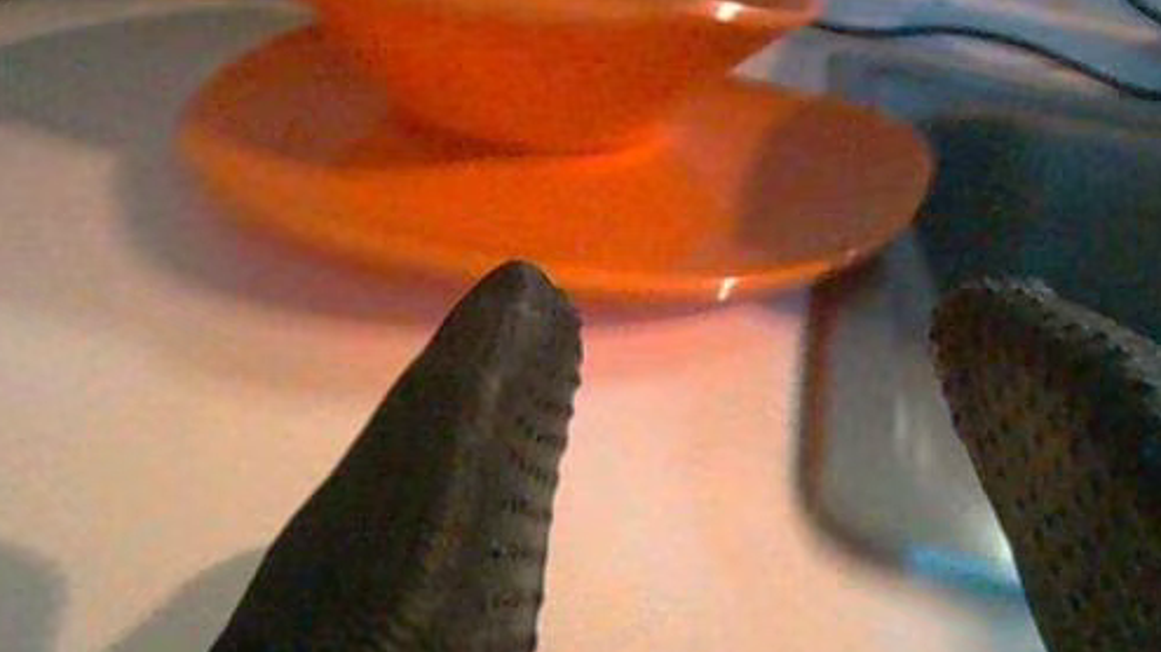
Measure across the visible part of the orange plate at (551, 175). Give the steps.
Real span ≈ 21.2 cm
Endpoints: (184, 133), (911, 217)
Span in the image = √((911 - 184)² + (217 - 133)²) = 732 px
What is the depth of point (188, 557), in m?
0.152
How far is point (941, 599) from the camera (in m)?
0.169
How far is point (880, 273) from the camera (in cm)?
28.6
